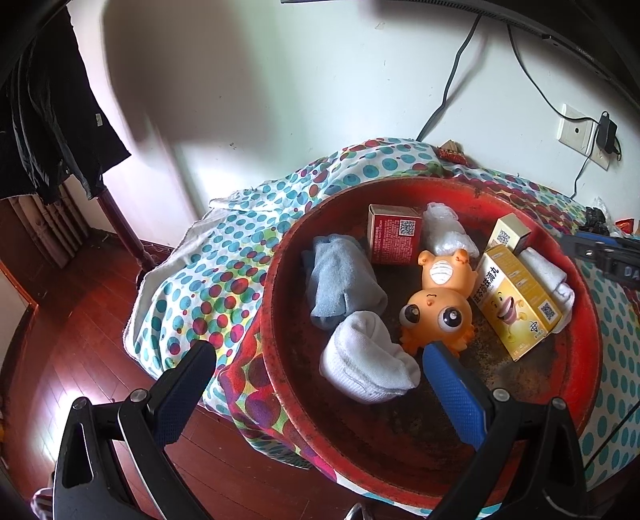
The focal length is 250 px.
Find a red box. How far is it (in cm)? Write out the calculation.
Pixel: (395, 240)
Opposite edges: (366, 233), (420, 237)
Apparent size = sqrt((420 - 366)^2 + (237 - 233)^2) = 54 px
Real size: about 4.6 cm
Depth = focal length * real size / apparent size = 250 * 4.6 / 54 = 21.3 cm
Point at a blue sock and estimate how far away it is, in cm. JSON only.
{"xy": [339, 280], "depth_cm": 16.7}
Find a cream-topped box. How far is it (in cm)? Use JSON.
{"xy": [512, 233], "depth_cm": 16.6}
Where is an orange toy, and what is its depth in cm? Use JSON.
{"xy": [438, 308], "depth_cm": 14.6}
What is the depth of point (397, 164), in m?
0.340
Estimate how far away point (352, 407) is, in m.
0.149
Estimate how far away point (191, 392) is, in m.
0.076
